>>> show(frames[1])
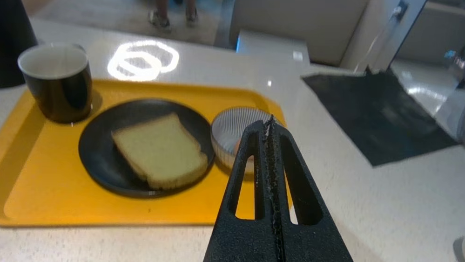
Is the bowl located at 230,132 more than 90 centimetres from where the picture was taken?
No.
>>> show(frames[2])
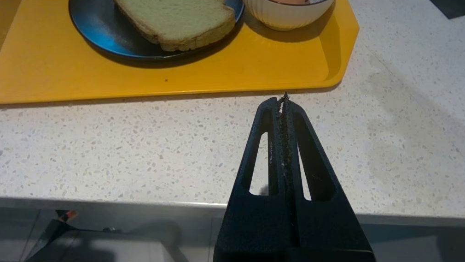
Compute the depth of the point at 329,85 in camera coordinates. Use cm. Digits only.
31.3
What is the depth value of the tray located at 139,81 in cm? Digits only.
32.0
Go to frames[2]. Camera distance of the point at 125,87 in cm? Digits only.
31.5
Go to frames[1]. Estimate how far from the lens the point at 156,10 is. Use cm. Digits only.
234.6
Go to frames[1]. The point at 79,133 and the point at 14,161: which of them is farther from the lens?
point at 79,133
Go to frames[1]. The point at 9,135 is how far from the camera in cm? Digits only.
41.4
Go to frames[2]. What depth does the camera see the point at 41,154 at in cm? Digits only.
28.2
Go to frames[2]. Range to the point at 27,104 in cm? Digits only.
30.8
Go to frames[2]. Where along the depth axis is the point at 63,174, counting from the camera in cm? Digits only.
27.3
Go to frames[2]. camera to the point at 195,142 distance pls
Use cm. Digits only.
28.9
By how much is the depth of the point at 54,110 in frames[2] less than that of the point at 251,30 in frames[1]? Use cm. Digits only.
183.3
